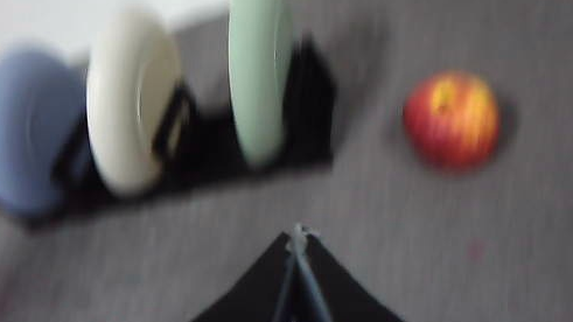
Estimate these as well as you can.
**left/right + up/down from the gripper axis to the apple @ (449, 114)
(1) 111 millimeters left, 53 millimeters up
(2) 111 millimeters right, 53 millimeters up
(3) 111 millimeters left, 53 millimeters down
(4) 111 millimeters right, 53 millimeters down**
4

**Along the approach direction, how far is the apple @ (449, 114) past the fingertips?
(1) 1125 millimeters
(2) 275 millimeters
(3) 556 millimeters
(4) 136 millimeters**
2

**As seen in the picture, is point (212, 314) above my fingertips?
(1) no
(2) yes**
1

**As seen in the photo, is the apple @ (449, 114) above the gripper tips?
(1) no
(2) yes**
2

